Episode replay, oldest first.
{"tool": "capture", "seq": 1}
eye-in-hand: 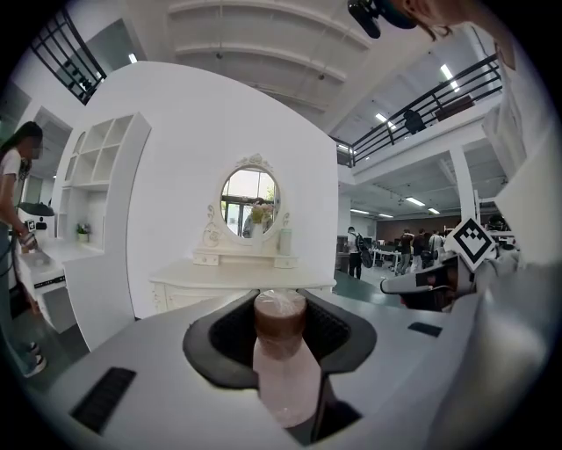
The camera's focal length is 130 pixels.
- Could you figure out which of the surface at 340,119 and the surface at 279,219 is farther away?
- the surface at 340,119
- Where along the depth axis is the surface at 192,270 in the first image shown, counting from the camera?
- about 66.4 cm
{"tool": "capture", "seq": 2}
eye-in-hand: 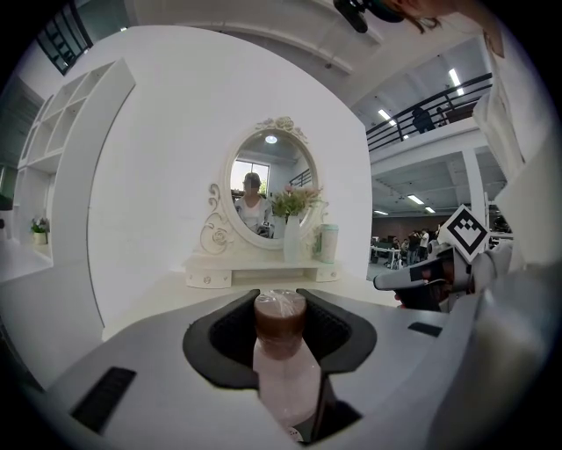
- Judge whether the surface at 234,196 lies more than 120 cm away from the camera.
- no
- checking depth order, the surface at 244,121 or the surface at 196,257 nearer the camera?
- the surface at 196,257
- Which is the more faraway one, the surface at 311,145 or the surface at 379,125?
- the surface at 379,125
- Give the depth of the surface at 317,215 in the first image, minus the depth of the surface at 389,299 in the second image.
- 74.5 cm
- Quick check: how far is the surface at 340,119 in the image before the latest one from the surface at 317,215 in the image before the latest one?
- about 464.9 cm
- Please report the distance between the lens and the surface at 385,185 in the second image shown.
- about 351.6 cm
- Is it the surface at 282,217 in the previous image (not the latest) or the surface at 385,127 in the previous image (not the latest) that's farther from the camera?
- the surface at 385,127 in the previous image (not the latest)
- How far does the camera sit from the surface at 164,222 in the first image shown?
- about 81.4 cm
